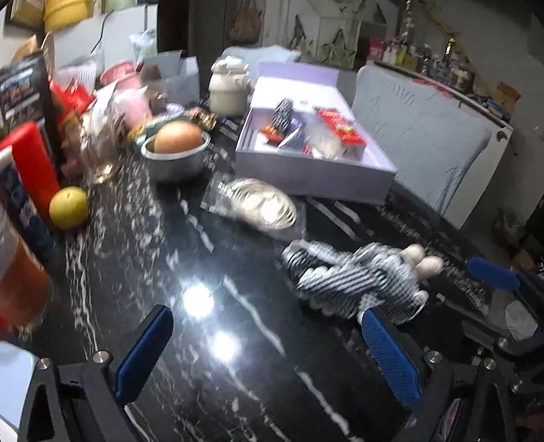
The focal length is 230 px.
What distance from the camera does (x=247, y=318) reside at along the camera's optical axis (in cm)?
18.1

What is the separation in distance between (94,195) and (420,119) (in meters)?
0.779

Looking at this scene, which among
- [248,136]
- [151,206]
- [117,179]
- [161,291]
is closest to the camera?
[161,291]

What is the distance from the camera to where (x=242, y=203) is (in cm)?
25.7

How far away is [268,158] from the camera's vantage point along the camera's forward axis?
0.283 meters

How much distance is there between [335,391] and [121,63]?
0.643 metres

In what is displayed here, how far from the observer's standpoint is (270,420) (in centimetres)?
11.9

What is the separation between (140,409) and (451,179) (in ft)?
2.404

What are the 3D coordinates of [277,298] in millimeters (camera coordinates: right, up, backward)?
(5, -68, -198)

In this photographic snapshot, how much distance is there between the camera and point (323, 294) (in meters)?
0.172

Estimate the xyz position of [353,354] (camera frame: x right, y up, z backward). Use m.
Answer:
(0.069, -0.109, -0.162)

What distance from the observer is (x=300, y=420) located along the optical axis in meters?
0.120

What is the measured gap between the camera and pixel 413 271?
17.0 cm

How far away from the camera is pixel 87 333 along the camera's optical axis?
0.464 feet

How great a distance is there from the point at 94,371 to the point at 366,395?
7.19 inches

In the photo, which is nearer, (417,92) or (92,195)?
(92,195)

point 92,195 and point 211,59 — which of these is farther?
point 211,59

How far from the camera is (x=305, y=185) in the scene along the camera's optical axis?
12.10 inches

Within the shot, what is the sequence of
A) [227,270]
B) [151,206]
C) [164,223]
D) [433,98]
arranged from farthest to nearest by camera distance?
[433,98] → [151,206] → [164,223] → [227,270]

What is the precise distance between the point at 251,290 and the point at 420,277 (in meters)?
0.156

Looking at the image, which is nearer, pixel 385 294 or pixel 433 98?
pixel 385 294

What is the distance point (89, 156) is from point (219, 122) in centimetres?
33.2

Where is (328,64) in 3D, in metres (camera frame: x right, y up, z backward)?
(0.601, 1.676, -2.023)
